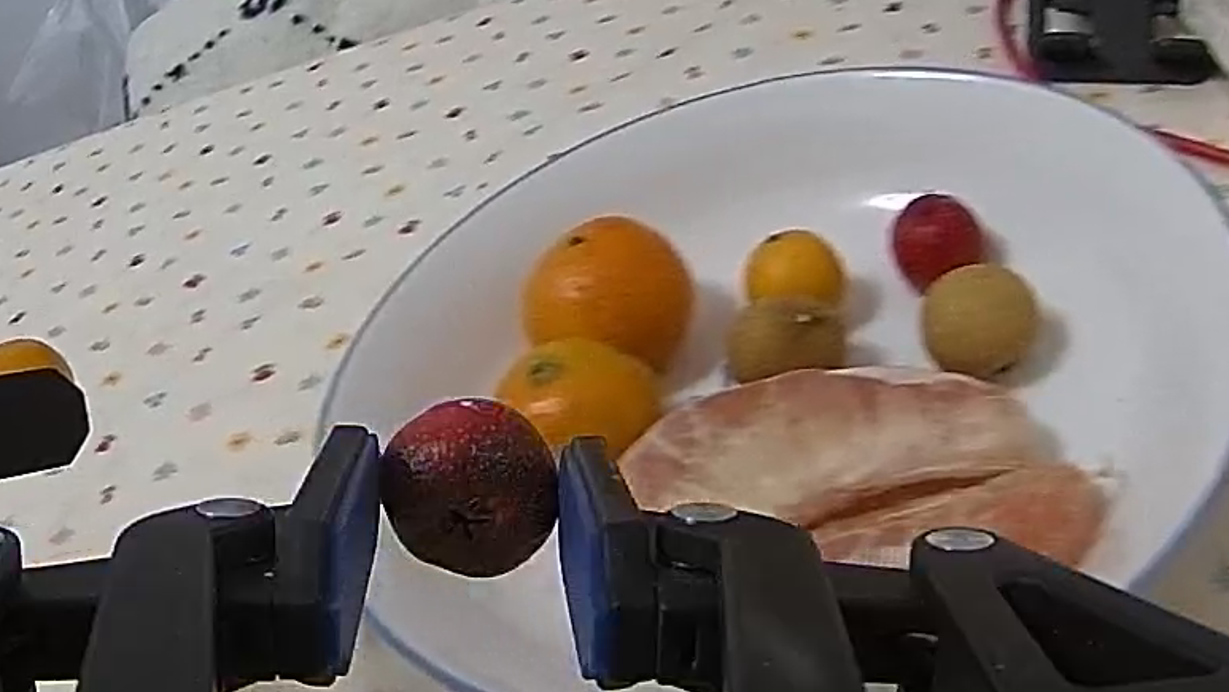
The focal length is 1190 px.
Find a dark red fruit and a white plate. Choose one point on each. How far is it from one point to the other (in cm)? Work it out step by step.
Dark red fruit: at (463, 470), depth: about 13.1 cm
White plate: at (1143, 361), depth: about 21.6 cm
Difference across the image: about 13.9 cm
Depth difference = 21.6 - 13.1 = 8.5 cm
Distance = sqrt(difference across the image^2 + depth difference^2) = sqrt(13.9^2 + 8.5^2) = 16.3 cm
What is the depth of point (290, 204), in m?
0.456
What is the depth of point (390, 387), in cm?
28.1
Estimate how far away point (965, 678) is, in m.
0.073
